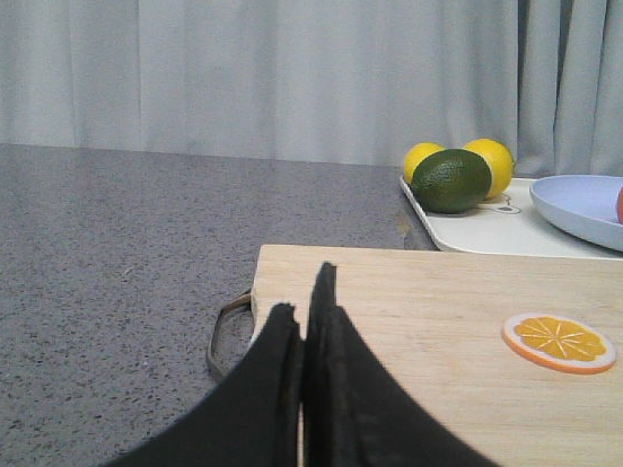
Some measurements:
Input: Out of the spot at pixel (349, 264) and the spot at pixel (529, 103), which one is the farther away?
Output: The spot at pixel (529, 103)
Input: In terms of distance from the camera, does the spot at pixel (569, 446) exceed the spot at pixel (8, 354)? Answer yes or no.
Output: No
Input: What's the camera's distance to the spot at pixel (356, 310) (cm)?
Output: 33.0 cm
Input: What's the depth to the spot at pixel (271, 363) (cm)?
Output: 9.3 cm
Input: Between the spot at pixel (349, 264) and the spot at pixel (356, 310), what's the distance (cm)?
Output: 7.0 cm
